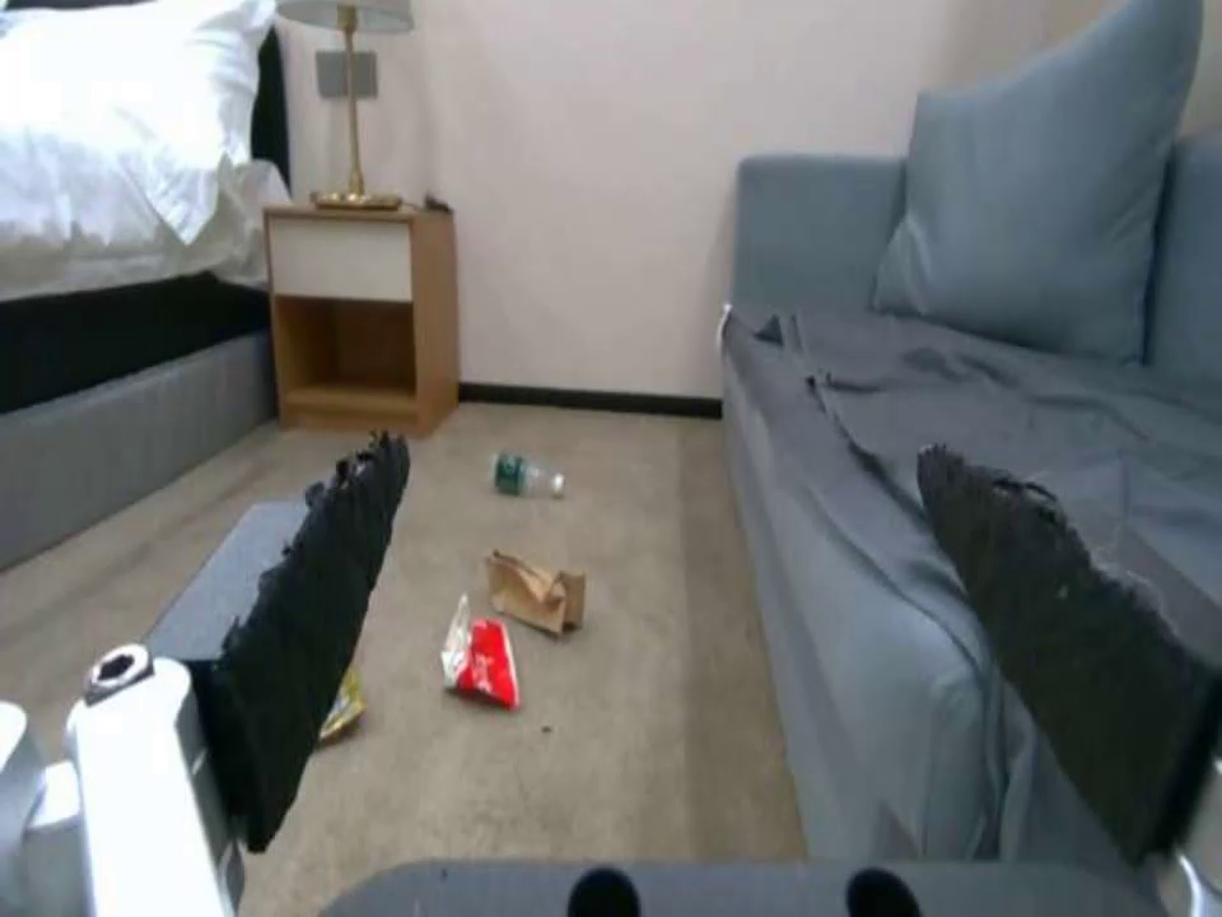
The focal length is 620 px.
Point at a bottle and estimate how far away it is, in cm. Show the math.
Position in the image: (516, 475)
Endpoints: (492, 471), (564, 483)
Apparent size = √((564 - 492)² + (483 - 471)²) = 73 px
Physical size ≈ 16.1 cm
Depth = focal length · physical size / apparent size = 620 · 16.1 / 73 = 136.7 cm
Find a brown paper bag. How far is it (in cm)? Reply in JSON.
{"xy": [545, 600], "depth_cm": 94.0}
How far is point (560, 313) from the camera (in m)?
1.911
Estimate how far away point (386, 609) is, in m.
1.001
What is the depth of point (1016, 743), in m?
0.355
